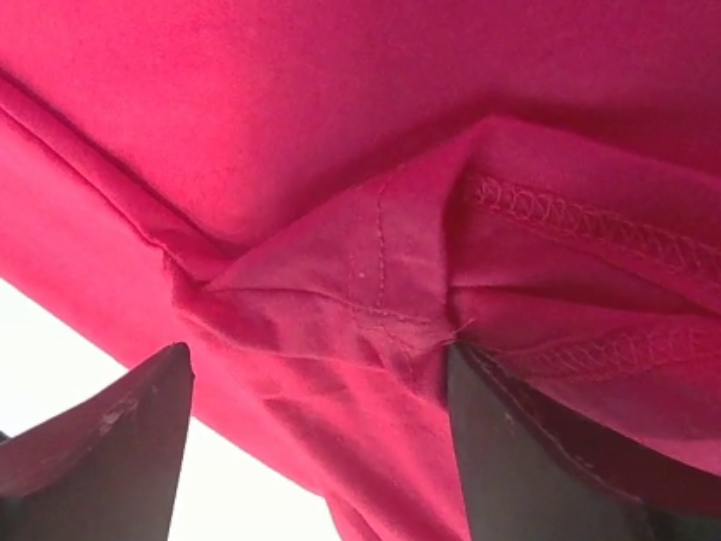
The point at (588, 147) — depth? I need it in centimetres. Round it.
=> Roughly 11 centimetres
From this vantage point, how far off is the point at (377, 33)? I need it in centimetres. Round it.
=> Roughly 11 centimetres
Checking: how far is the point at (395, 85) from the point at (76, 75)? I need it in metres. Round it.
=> Roughly 0.08 metres
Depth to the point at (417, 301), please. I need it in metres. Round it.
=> Roughly 0.13 metres
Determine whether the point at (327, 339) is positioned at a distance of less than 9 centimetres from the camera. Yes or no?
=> No
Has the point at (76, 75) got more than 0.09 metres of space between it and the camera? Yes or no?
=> Yes
